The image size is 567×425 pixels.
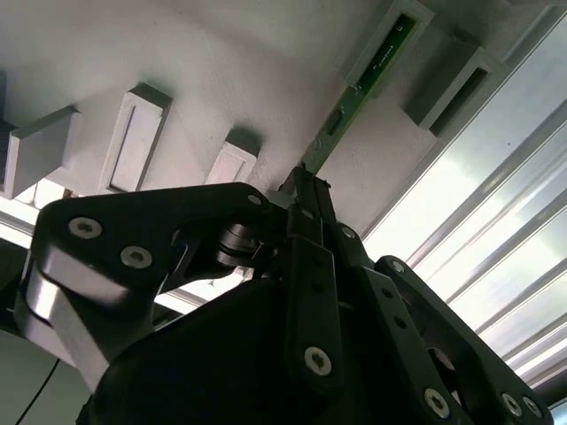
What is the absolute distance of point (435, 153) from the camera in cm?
18.0

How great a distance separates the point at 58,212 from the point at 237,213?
48 mm

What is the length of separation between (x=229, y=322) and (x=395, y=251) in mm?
162

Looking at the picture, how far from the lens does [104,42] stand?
0.15 m

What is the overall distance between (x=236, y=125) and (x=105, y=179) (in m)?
0.07

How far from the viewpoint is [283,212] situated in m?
0.13

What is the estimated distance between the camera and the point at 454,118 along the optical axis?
5.51 inches

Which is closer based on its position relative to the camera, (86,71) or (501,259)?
(86,71)

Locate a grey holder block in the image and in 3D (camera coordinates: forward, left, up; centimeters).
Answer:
(419,16), at (12.2, -4.8, 6.8)

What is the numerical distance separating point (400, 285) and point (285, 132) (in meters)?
0.09

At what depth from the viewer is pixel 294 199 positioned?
0.14 m

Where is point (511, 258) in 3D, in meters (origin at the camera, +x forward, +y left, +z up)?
(0.212, -0.140, -0.030)

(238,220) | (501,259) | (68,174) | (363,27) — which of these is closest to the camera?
(238,220)

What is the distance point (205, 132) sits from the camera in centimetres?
17.2

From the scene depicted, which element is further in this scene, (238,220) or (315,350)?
(238,220)

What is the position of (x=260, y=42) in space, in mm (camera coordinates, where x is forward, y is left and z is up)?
(150, 9, 72)

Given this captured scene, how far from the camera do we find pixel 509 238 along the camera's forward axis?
0.20 meters

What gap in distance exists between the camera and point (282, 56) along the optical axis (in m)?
0.15
